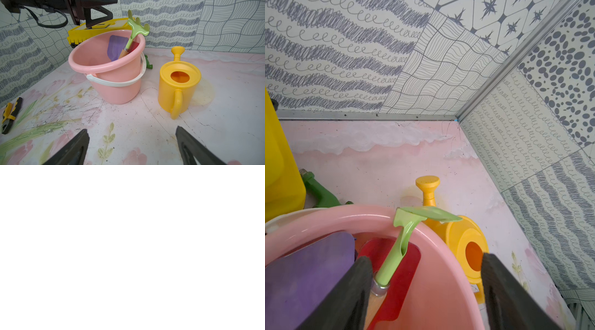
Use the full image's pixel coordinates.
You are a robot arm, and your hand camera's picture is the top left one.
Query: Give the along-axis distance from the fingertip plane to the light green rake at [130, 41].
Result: Approx. 24.5 centimeters.
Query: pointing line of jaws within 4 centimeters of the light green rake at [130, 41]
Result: No.
